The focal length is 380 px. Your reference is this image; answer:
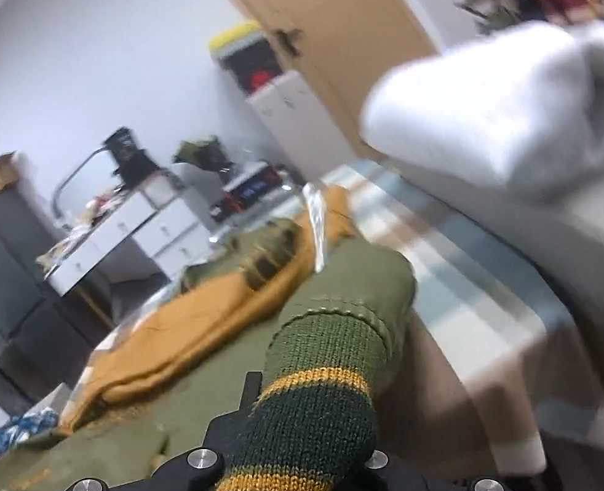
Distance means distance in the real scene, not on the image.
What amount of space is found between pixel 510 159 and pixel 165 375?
0.36 metres

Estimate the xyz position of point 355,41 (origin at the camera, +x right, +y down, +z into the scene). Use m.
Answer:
(0.319, -1.220, 2.020)

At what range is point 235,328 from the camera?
366mm

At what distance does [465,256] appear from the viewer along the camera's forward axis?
30.2 centimetres

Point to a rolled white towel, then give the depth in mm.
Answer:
(513,104), 197 mm

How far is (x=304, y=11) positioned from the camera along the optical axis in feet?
6.35

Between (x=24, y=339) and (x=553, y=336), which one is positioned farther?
(x=24, y=339)

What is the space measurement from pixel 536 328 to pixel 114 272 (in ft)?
7.92

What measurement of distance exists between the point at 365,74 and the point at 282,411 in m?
2.30

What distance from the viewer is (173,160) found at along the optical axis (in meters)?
1.96

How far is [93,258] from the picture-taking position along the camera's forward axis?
70.81 inches

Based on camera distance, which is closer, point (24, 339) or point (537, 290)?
point (537, 290)

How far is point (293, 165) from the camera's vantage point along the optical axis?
184.4 cm

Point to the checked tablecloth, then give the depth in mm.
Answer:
(481, 303), 247 mm

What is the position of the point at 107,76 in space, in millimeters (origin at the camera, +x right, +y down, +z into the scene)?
(-1133, -1040, 1899)

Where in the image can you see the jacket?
(168, 413)

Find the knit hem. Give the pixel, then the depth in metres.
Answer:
[303,438], 0.077 metres

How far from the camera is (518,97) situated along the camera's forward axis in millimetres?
195

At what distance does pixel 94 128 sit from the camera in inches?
77.90

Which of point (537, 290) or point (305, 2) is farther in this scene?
point (305, 2)

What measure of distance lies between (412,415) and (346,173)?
0.61m
